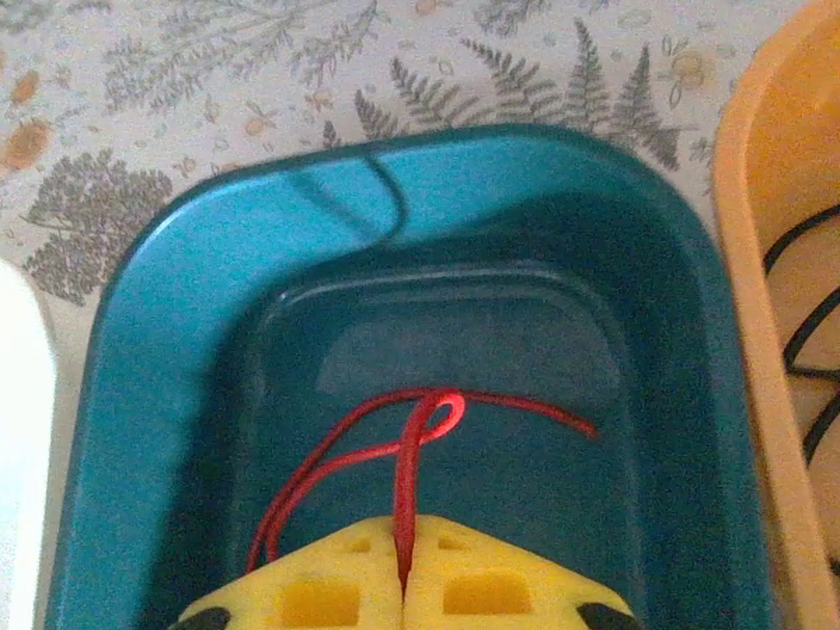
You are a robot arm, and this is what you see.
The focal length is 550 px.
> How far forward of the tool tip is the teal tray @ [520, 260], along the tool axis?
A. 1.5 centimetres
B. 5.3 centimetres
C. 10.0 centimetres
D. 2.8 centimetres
C.
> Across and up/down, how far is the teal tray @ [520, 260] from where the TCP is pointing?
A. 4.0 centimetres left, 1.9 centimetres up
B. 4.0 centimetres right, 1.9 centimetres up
B.
